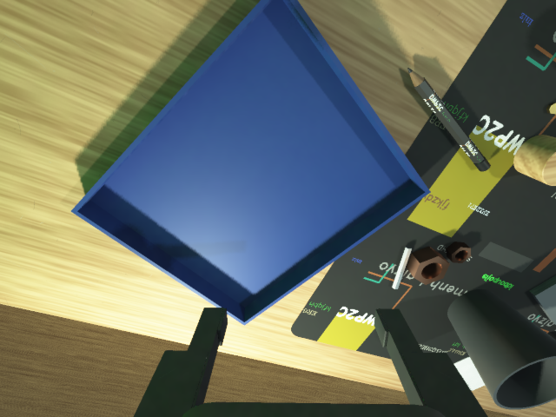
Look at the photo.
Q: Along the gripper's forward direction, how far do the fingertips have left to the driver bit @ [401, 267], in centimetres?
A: 11.8 centimetres in the pointing direction.
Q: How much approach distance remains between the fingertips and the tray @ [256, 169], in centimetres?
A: It's 9.1 centimetres.
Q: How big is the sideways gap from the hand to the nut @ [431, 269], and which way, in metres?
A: About 0.144 metres to the right, I think.
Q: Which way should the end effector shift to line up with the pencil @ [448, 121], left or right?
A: Pretty sure it's right.
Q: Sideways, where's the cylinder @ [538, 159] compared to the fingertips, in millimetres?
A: Roughly 195 millimetres to the right.
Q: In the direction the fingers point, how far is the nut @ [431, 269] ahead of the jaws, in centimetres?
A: 12.0 centimetres from the fingertips.
